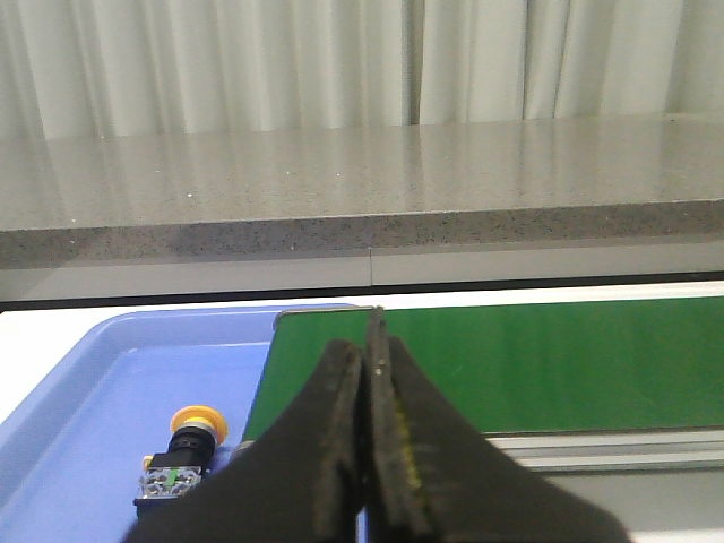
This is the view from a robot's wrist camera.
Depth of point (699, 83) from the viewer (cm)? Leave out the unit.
106.4
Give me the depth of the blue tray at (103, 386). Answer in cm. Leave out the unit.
45.5
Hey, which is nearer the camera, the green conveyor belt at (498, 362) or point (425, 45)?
green conveyor belt at (498, 362)
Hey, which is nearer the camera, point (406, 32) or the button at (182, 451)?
button at (182, 451)
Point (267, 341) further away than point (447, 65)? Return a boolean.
false
